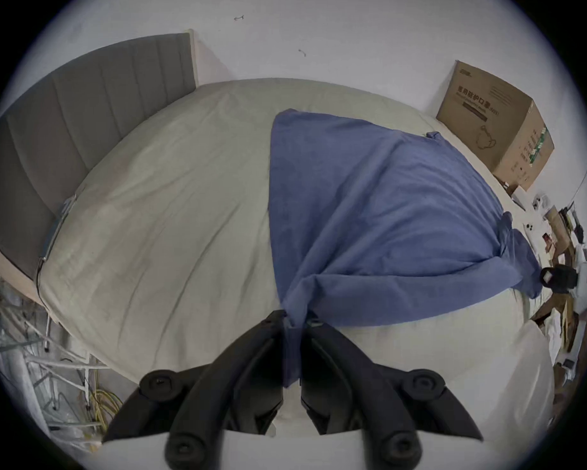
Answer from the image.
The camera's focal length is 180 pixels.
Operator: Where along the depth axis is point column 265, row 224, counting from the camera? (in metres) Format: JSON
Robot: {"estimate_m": 0.186}
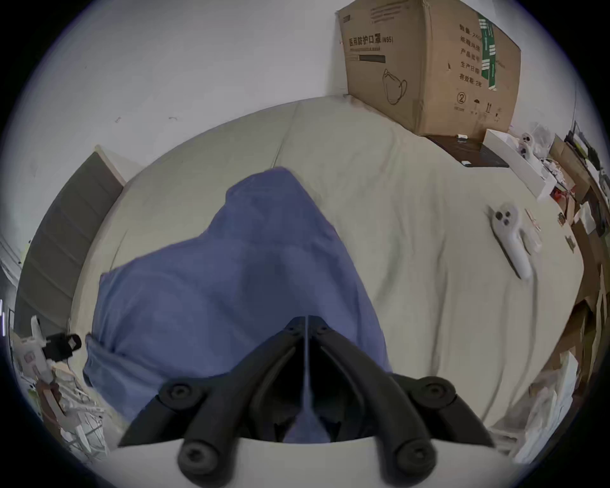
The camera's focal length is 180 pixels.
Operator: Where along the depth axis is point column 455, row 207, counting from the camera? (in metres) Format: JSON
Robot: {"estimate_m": 0.230}
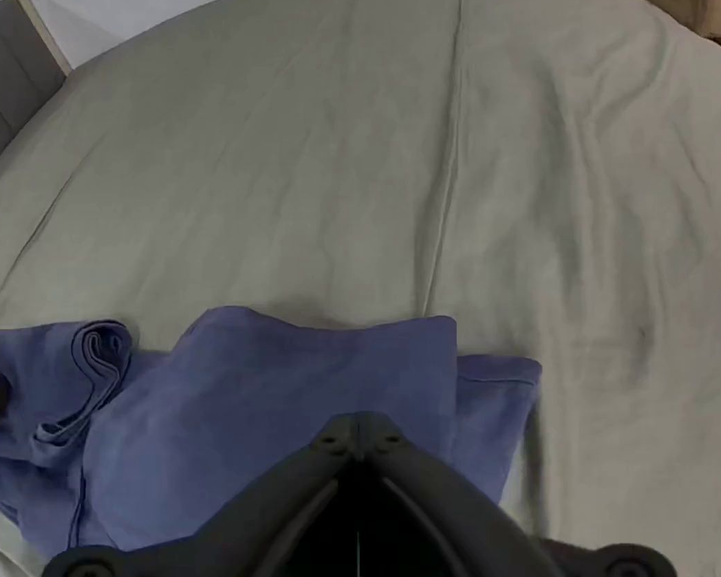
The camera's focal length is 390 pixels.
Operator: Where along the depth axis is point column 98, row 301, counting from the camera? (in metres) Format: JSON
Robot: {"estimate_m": 0.287}
